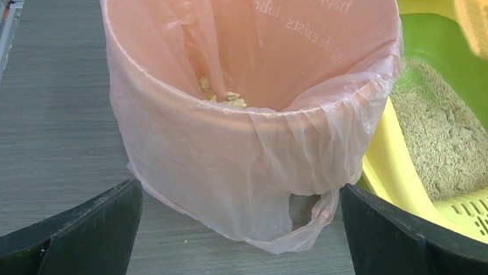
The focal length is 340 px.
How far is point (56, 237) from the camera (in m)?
0.082
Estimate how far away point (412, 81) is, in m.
0.554
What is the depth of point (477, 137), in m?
0.510
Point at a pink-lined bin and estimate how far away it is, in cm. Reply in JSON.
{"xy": [227, 113], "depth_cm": 22.5}
